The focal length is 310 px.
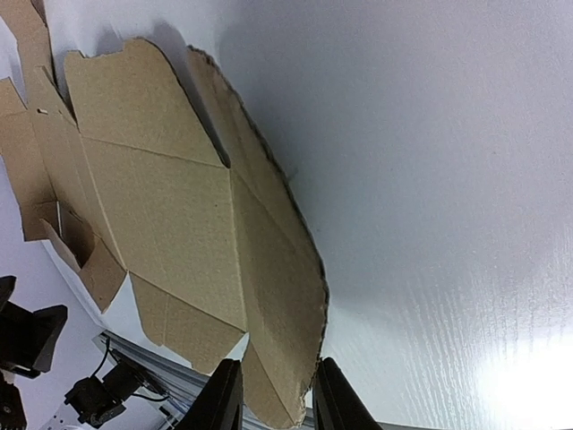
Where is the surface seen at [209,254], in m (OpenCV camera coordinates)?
(-0.031, 0.017, 0.133)

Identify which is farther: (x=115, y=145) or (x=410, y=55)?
(x=115, y=145)

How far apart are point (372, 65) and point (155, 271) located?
165mm

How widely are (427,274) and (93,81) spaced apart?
0.16 meters

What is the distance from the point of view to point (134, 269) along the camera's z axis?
198 mm

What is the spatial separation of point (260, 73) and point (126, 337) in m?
0.48

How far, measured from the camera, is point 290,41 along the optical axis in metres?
0.07

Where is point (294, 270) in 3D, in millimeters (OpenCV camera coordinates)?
(5, 18, 101)

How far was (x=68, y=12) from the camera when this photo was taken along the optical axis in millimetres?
114

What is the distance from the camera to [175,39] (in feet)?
0.29

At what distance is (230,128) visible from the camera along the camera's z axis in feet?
0.30

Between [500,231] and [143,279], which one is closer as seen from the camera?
[500,231]

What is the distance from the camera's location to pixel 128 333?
396 mm

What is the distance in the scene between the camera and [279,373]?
126 millimetres

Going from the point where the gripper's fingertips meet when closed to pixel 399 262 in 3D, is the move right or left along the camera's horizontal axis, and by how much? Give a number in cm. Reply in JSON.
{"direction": "right", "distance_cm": 3.7}

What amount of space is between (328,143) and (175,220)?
0.08 m

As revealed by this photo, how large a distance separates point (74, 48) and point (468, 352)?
9.06 inches

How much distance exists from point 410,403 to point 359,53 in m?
0.15

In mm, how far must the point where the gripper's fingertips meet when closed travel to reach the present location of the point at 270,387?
52

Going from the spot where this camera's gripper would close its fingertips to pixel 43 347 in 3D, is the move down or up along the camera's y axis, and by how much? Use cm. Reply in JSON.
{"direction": "down", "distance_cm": 7.4}

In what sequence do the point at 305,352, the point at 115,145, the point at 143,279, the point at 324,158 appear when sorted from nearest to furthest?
the point at 324,158, the point at 305,352, the point at 115,145, the point at 143,279

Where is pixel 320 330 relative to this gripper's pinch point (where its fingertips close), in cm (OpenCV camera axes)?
(1.5, -1.1, 1.1)

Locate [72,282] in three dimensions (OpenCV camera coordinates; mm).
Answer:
(-424, 137, 523)

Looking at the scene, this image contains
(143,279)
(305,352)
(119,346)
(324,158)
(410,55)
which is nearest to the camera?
(410,55)

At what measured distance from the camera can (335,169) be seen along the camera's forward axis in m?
0.08

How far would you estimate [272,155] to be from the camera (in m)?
0.09

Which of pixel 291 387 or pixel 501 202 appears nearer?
pixel 501 202
